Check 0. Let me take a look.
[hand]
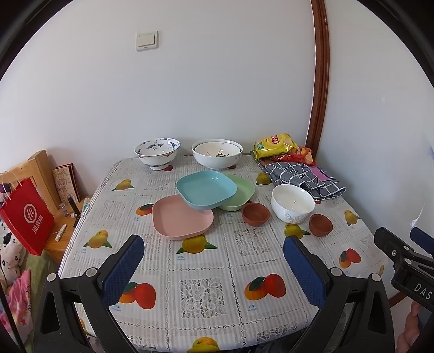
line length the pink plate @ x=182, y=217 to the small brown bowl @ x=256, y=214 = 0.19 meters
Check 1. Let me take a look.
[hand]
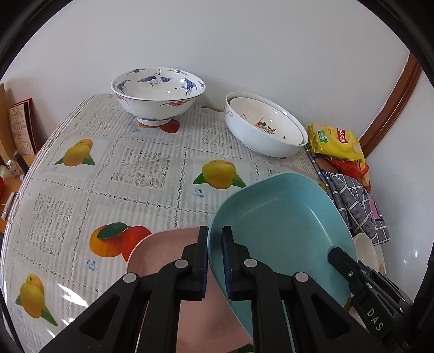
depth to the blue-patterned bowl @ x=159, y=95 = 0.32 meters
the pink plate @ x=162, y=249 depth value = 0.16 meters
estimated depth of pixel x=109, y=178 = 0.20 meters
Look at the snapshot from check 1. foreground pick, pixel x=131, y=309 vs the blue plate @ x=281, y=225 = pixel x=131, y=309
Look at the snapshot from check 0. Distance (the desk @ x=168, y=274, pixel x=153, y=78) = 0.68 meters
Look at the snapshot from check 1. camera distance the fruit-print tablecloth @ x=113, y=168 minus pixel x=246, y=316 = 0.12 meters
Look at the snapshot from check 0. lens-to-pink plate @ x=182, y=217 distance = 0.41 meters
